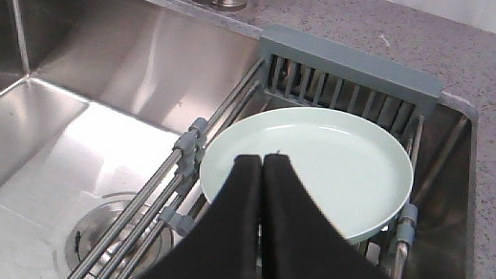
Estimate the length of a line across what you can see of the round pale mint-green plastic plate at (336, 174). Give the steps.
Real span ≈ 17.5 cm
Opposite edges: (215, 139), (408, 195)
Apparent span = √((408 − 215)² + (195 − 139)²) = 201 px
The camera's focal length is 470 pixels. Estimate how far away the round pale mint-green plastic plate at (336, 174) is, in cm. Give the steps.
Depth = focal length × real span ÷ apparent span = 470 × 17.5 ÷ 201 = 40.9 cm
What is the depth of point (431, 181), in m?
0.48
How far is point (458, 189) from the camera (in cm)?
40.2
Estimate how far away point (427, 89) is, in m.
0.47
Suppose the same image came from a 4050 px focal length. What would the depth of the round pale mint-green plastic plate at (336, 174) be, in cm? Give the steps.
Depth = focal length × real span ÷ apparent span = 4050 × 17.5 ÷ 201 = 352.6 cm
